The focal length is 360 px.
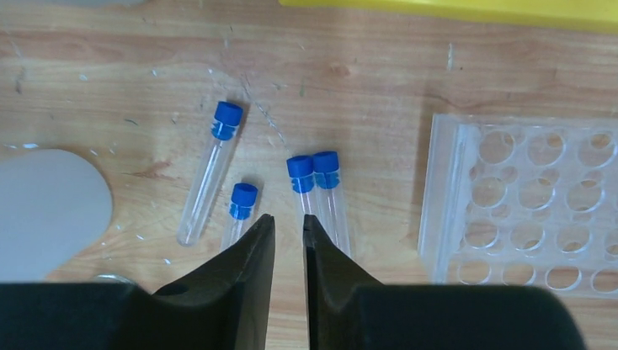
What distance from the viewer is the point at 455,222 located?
15.5 cm

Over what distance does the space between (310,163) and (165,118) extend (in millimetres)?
80

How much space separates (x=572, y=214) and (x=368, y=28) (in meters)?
0.137

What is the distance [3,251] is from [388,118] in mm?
174

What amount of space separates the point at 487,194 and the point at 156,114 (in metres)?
0.168

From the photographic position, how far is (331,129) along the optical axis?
181 millimetres

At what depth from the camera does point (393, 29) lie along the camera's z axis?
0.165 metres

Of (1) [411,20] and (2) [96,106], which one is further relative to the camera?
(2) [96,106]

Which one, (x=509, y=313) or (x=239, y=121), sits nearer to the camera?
(x=509, y=313)

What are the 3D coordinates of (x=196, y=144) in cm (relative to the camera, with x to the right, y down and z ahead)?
(-5.9, -1.6, 19.0)

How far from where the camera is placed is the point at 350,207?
19.3cm

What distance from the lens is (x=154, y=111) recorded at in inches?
7.36

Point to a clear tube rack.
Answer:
[539, 204]

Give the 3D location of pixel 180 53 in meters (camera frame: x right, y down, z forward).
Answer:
(-0.063, -0.060, 0.177)

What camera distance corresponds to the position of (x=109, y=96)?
0.187 metres

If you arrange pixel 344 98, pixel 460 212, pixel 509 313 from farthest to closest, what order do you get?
1. pixel 344 98
2. pixel 460 212
3. pixel 509 313

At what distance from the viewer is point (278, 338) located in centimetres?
22.2

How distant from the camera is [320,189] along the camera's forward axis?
190mm
